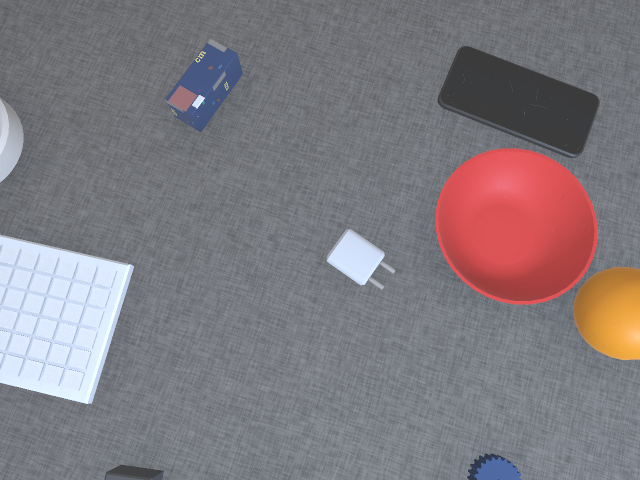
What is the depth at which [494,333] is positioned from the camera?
1.695ft

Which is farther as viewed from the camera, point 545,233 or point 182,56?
point 182,56

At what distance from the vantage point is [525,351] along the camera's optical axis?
1.683 feet

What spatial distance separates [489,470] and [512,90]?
36.7 centimetres

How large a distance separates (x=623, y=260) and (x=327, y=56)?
361 mm

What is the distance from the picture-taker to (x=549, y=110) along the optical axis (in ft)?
1.834

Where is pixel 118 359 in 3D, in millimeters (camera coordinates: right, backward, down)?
(-188, -512, 111)

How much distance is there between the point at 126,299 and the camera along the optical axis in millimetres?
525

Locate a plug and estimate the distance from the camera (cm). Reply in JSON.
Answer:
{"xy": [357, 258], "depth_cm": 51.8}

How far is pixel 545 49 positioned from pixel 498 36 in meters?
0.051

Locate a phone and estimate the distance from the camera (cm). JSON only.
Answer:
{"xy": [519, 101], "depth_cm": 56.1}

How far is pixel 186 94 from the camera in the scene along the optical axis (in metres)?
0.528

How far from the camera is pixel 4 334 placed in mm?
501

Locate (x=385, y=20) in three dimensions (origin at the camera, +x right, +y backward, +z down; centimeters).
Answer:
(7.1, -59.2, -23.6)

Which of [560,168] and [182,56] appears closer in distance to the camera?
[560,168]

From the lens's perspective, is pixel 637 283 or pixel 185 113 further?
pixel 185 113

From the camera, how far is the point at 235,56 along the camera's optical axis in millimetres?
539

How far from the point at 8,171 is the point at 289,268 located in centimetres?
29.6

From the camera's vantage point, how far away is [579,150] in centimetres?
54.9
